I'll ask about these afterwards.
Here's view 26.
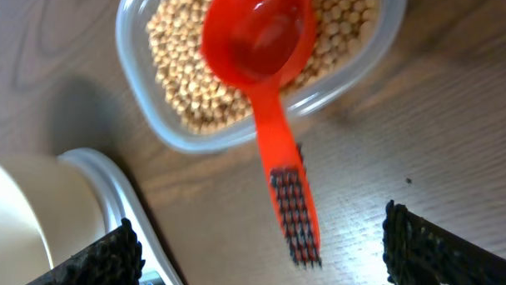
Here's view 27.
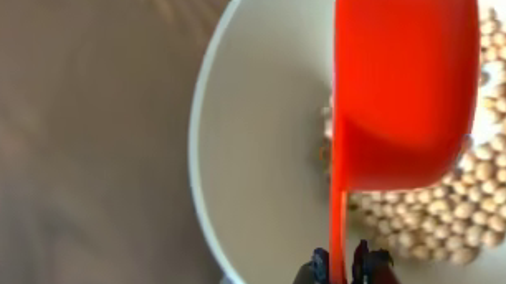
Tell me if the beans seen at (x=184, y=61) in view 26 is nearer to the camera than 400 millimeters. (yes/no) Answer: yes
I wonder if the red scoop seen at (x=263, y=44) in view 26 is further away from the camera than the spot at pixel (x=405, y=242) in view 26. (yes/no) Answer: yes
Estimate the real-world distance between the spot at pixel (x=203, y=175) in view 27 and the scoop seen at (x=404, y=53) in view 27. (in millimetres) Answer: Best guess: 154 millimeters.
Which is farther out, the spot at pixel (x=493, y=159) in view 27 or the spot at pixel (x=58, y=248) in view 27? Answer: The spot at pixel (x=58, y=248) in view 27 is further.
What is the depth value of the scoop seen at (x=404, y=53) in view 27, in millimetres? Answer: The scoop seen at (x=404, y=53) in view 27 sits about 90 millimeters away.
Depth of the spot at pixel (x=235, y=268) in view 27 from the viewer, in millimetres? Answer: 207 millimeters or so.
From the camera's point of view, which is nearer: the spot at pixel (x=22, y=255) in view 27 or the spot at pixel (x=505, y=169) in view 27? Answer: The spot at pixel (x=505, y=169) in view 27 is in front.
